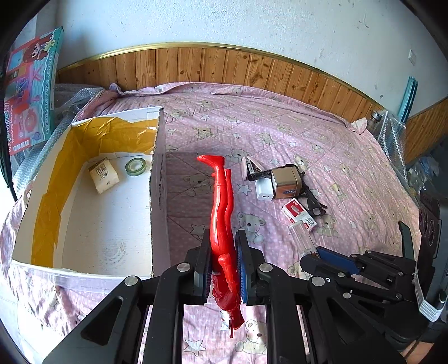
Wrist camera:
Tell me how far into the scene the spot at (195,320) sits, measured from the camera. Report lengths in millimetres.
185

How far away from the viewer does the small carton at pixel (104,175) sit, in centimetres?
29.0

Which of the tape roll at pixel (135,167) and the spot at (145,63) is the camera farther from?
spot at (145,63)

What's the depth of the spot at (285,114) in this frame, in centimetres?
62.9

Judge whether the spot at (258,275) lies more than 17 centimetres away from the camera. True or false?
False.

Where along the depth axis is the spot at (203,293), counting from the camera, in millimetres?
69

